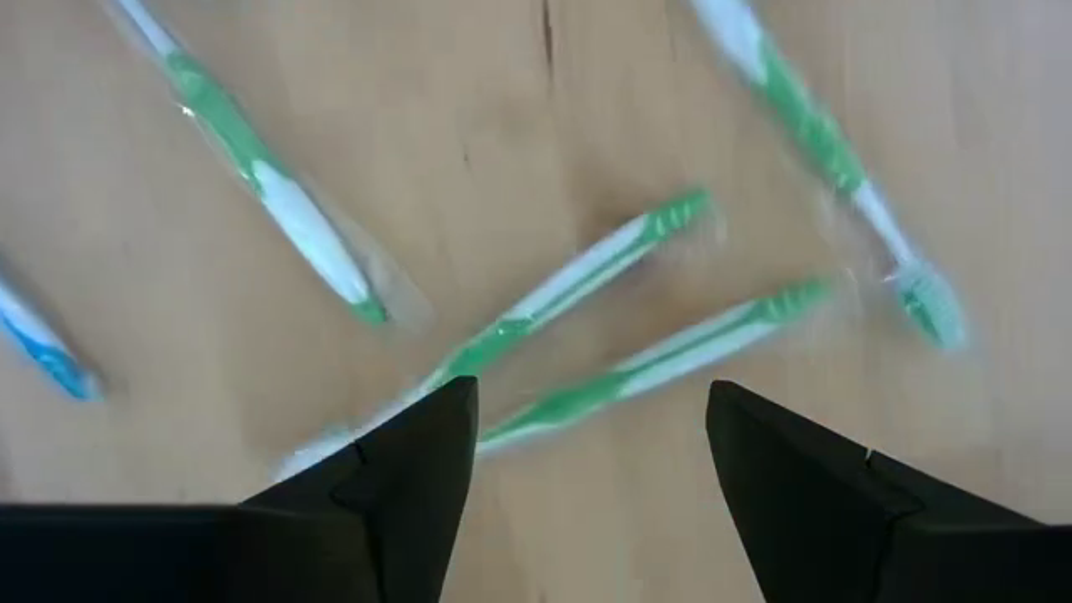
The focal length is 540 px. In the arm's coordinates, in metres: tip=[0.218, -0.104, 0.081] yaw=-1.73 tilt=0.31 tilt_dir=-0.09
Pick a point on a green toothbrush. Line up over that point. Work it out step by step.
Green toothbrush: pixel (709, 342)
Where the gripper would land: (575, 348)
Offset right in the image ≈ 0.047 m
Offset up in the image ≈ 0.004 m
Image right, in the arm's axes = (cos(yaw), sin(yaw)) = (cos(-1.73), sin(-1.73)) = (-0.159, -0.987)
Image up, in the arm's axes = (-sin(yaw), cos(yaw)) = (0.987, -0.159)
Move = offset right * image right + offset up * image up = 0.047 * (-0.159, -0.987) + 0.004 * (0.987, -0.159) = (-0.004, -0.047) m
Target = tip + move = (0.218, -0.104) + (-0.004, -0.047) = (0.214, -0.151) m
Length of the move = sqrt((-0.004)^2 + (-0.047)^2) = 0.047 m
Lined up before moving (within 0.02 m)? 0.047 >= 0.02, so no
